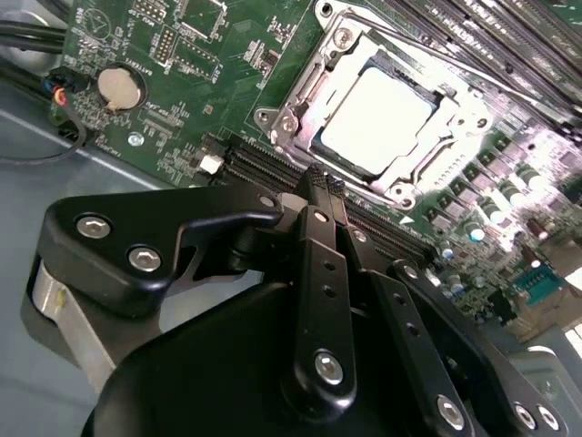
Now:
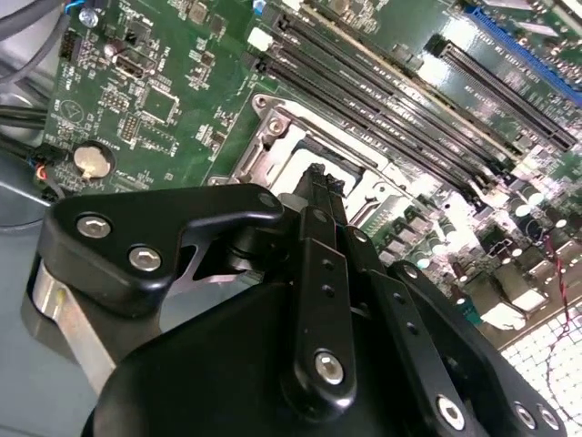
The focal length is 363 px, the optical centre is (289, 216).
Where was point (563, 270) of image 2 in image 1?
out of view
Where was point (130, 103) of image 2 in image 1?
[167, 12]
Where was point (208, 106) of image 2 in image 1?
[262, 15]
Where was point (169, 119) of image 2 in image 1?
[213, 34]
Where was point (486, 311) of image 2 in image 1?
[571, 272]
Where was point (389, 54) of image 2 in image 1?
out of view
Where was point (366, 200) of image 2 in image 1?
[440, 138]
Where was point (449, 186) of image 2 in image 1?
[537, 120]
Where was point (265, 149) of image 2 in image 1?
[328, 70]
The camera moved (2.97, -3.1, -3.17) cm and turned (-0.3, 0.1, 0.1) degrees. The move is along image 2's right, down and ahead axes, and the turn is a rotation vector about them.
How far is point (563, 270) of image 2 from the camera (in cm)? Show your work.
In image 1: out of view, so can't triangulate
Depth ≈ 22.1 cm
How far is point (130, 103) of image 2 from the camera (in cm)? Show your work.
In image 1: (167, 12)
Lens distortion: small
With the camera's turn undone = (167, 12) rotated by (0.3, -0.1, -0.1) degrees = (166, 10)
Disparity in y = 10 - 103 = -93 px
Pixels from centre = 10 - 216 = -206 px
Depth = (focal length · move down - pixels from centre · move ahead) / disparity = (363 · (-3.1) - (-206) · (-3.17)) / (-93) = (-1125.3 - 653.02) / (-93) = -1778.32 / (-93) = 19.1 cm
